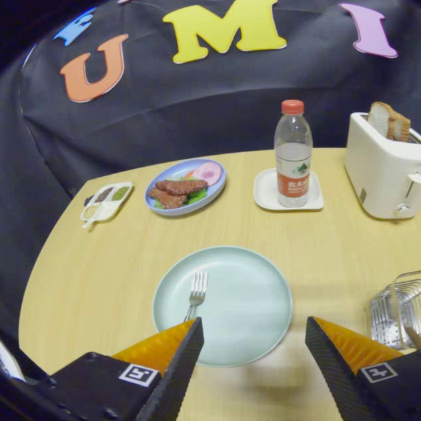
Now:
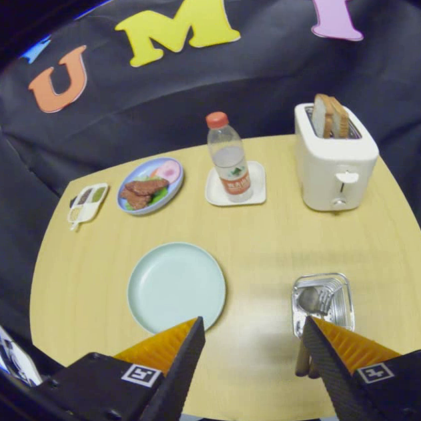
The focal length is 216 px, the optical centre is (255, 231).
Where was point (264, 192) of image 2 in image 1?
[321, 198]
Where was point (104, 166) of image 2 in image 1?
[127, 167]
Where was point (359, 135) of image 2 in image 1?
[419, 142]
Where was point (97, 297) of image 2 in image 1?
[107, 307]
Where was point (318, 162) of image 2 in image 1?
[393, 161]
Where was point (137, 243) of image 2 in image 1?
[167, 248]
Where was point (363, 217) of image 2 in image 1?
[419, 226]
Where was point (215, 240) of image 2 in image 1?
[268, 247]
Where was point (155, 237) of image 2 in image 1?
[191, 242]
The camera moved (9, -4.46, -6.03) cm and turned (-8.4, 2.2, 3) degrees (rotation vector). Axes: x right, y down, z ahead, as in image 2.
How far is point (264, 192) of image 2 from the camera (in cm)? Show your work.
Same point in image 1: (321, 198)
Lens distortion: too large to triangulate
Estimated depth ≈ 46.4 cm
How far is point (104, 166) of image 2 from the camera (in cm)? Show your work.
Same point in image 1: (127, 167)
Lens distortion: too large to triangulate
Estimated depth ≈ 73.2 cm
